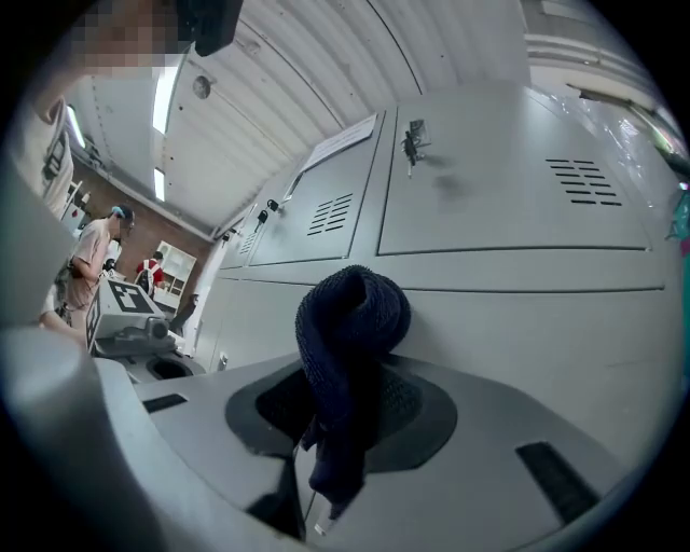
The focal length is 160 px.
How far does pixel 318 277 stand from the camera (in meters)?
0.18

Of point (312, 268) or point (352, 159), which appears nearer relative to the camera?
point (312, 268)

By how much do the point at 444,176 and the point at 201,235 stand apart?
4.85 metres

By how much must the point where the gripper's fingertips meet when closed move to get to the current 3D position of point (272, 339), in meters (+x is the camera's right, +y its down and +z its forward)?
(-0.083, 0.028, 0.077)

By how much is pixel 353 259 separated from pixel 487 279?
11.6 cm

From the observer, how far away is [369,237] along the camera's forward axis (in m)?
0.16

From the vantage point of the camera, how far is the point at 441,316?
98 millimetres

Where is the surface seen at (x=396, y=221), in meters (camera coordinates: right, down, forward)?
(0.050, -0.051, 0.152)

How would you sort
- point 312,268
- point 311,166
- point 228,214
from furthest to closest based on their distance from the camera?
1. point 228,214
2. point 311,166
3. point 312,268

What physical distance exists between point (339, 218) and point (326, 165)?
20.2cm

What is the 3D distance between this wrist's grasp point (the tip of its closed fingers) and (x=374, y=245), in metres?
0.10

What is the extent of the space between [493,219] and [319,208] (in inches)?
8.83

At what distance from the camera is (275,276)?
0.778ft

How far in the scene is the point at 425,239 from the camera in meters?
0.13

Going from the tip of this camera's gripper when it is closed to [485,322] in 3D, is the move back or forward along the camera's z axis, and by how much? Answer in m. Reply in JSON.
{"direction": "back", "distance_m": 0.026}

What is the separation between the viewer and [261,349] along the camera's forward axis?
18.7cm

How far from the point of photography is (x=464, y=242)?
0.11 meters

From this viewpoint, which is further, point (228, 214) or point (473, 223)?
point (228, 214)

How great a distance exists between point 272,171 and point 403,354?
244.2 cm

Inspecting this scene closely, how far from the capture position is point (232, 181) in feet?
6.79

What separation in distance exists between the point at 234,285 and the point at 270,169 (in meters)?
2.15

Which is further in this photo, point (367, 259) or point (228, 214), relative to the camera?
point (228, 214)

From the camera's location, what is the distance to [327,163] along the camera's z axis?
32.2 centimetres

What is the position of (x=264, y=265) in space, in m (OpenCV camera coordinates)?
(-0.145, -0.014, 0.275)

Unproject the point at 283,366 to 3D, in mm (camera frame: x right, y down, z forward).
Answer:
(-33, 50, 77)

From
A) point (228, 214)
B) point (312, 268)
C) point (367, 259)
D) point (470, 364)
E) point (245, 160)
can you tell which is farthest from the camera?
point (228, 214)

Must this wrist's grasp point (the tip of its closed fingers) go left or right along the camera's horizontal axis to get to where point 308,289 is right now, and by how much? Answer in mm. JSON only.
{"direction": "left", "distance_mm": 34}
